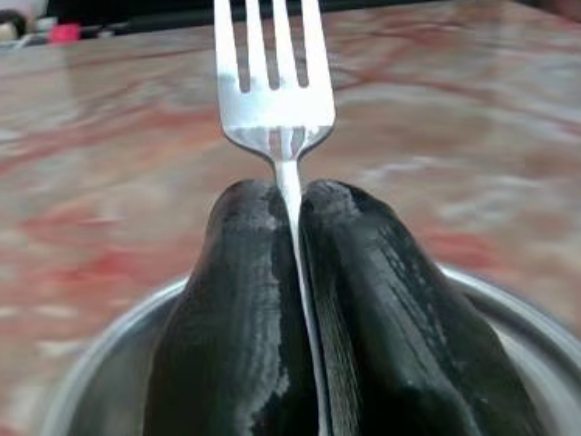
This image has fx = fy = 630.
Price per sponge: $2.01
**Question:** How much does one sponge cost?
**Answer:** $2.01

**Question:** farther from camera: the surface at (469, 3) or the silver fork located at (277, 109)?
**Answer:** The surface at (469, 3)

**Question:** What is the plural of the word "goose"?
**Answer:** Geese

**Question:** depth check: the surface at (305, 242) beyond the surface at (69, 114)? Write 1 for yes and 0 for no.
**Answer:** 0

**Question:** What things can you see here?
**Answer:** There is a fork, two black gripper fingers, a round metal dish, a marbled surface and some blurry items in the background.

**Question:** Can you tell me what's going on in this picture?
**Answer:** A metal fork is held upright between two dark gripper fingers, above a round metal dish on a reddish marbled surface.

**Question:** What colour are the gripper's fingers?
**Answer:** Black

